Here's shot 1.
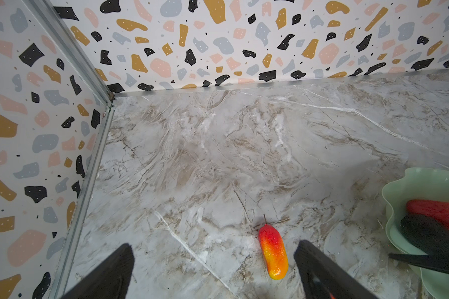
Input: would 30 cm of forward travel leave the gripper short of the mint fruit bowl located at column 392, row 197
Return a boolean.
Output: False
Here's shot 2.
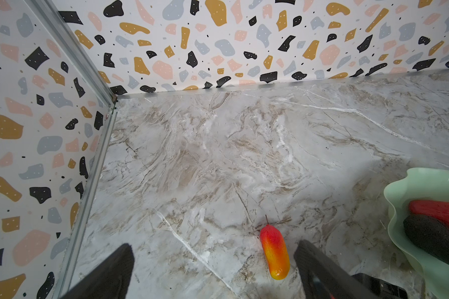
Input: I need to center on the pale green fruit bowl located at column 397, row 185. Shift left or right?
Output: Right
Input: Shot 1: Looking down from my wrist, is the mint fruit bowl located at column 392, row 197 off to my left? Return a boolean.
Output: False
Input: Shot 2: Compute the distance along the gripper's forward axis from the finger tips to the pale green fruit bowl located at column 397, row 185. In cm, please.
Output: 18.7 cm
